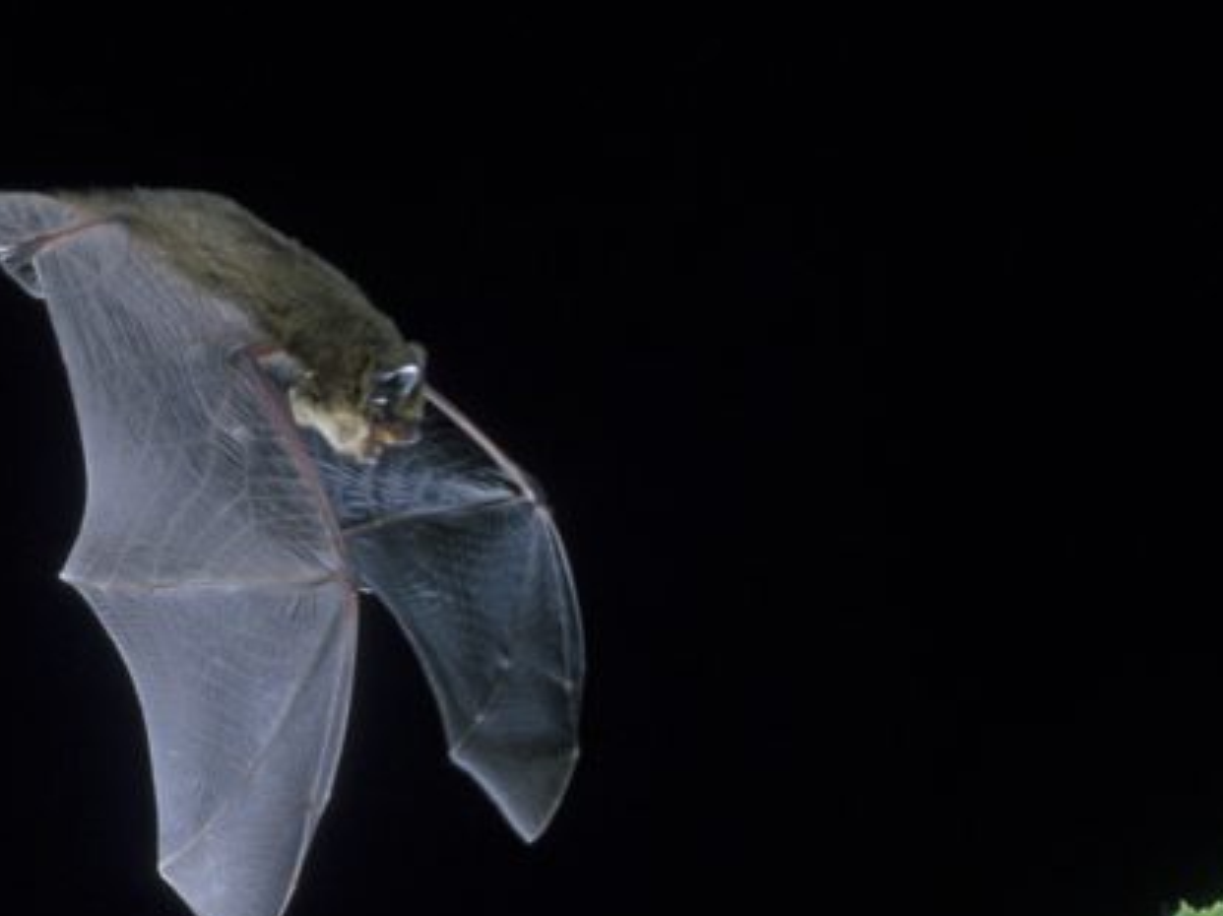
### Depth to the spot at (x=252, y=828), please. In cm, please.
56.6

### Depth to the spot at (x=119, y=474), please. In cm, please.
58.3

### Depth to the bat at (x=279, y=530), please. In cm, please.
56.9

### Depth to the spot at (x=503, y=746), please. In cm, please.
55.8

